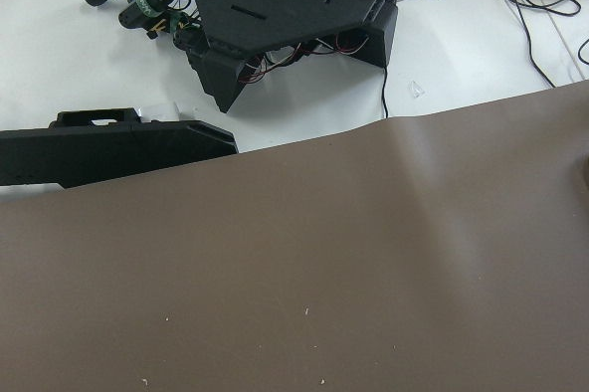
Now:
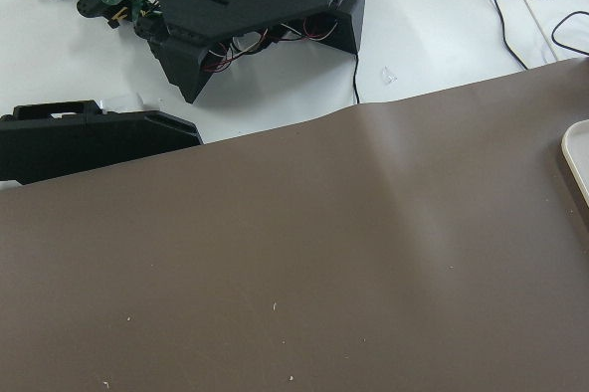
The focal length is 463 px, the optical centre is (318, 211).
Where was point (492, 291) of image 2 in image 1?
[520, 303]
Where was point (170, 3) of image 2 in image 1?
[211, 17]
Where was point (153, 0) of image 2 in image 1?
[191, 13]
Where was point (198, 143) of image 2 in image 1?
[234, 152]
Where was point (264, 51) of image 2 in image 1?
[295, 63]
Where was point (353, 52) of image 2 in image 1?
[383, 66]
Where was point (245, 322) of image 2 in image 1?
[278, 326]
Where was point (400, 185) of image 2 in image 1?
[430, 197]
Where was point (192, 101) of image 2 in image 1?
[226, 111]
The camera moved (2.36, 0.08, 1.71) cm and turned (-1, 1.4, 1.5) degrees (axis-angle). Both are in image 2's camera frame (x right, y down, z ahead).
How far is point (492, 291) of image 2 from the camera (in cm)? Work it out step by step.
In image 1: (520, 303)
Lens distortion: small
Corrected for the turn = (520, 303) rotated by (1, -1.4, -1.5) degrees = (508, 289)
Shift in x = 508 - 492 = 16 px
Pixels from centre = 508 - 318 = 190 px
Depth = (focal length * move right - pixels from centre * move ahead) / shift = (463 * 2.36 - 190 * 1.71) / 16 = (1092.68 - 324.9) / 16 = 767.78 / 16 = 48.0 cm
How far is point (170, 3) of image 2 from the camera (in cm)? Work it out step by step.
In image 1: (211, 17)
Lens distortion: small
Corrected for the turn = (211, 17) rotated by (1, -1.4, -1.5) degrees = (193, 9)
Shift in x = 193 - 170 = 23 px
Pixels from centre = 193 - 318 = -125 px
Depth = (focal length * move right - pixels from centre * move ahead) / shift = (463 * 2.36 - (-125) * 1.71) / 23 = (1092.68 - (-213.75)) / 23 = 1306.43 / 23 = 56.8 cm
